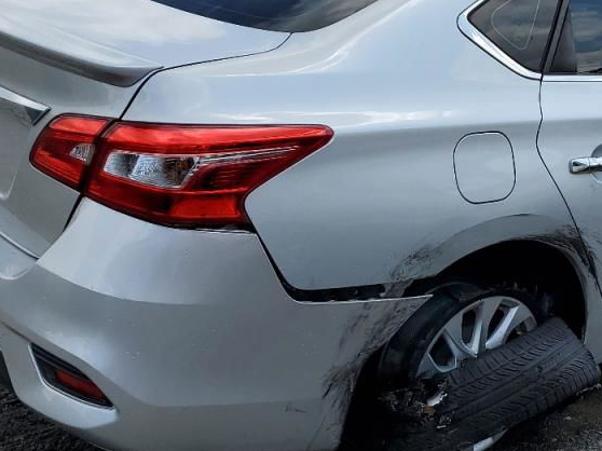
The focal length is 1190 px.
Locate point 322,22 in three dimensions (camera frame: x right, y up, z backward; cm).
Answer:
(6, 54, -315)

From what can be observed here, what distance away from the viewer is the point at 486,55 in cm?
318

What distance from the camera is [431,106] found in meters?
3.00

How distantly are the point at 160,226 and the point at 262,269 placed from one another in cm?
25

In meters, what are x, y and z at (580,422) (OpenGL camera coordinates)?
(0.91, -0.64, -3.81)

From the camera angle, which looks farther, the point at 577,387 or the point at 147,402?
the point at 577,387

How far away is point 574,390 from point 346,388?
73 cm

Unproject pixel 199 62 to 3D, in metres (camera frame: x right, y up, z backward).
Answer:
(-0.24, 0.39, -2.88)

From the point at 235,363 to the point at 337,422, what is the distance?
0.38 meters

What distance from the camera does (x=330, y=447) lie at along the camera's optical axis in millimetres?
3123

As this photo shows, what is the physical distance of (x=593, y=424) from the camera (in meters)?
3.80

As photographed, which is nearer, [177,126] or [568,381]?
[177,126]

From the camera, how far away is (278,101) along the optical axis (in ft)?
9.26

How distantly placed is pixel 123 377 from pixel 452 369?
0.95m

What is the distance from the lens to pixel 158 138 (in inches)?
107

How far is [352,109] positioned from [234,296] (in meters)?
0.53

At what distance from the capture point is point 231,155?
2.73 m

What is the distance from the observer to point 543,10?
335 cm

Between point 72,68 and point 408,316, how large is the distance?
1.03m

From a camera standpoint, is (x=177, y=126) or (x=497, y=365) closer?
(x=177, y=126)

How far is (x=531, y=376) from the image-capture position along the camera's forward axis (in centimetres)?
329
